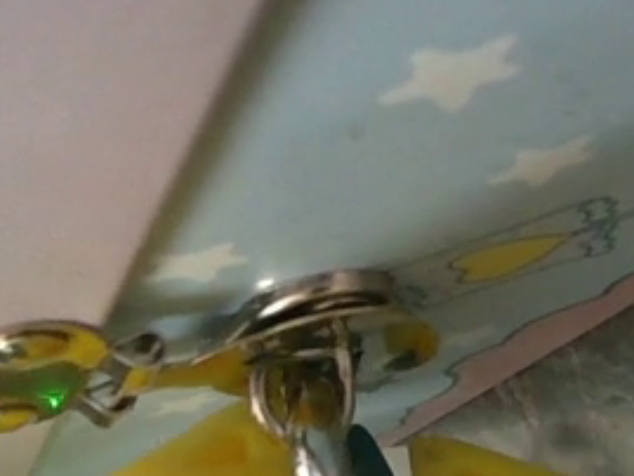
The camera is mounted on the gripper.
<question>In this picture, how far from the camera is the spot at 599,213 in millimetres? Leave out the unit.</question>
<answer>75</answer>
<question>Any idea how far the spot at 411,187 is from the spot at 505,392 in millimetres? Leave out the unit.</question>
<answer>67</answer>
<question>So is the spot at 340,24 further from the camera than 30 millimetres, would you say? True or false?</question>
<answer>true</answer>
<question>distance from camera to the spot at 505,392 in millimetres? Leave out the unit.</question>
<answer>125</answer>
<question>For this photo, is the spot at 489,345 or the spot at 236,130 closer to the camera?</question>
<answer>spot at 236,130</answer>
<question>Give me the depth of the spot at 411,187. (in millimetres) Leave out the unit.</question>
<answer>65</answer>
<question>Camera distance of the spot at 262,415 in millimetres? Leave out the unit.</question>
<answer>82</answer>
